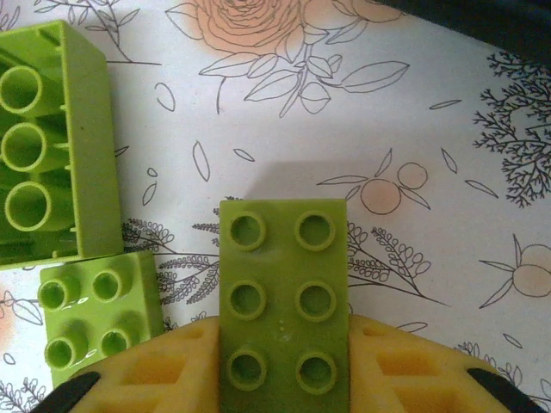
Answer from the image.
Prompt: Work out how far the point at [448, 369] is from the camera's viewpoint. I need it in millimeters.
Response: about 65 mm

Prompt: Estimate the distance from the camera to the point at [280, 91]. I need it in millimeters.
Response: about 104 mm

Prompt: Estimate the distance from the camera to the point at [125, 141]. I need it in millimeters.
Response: about 108 mm

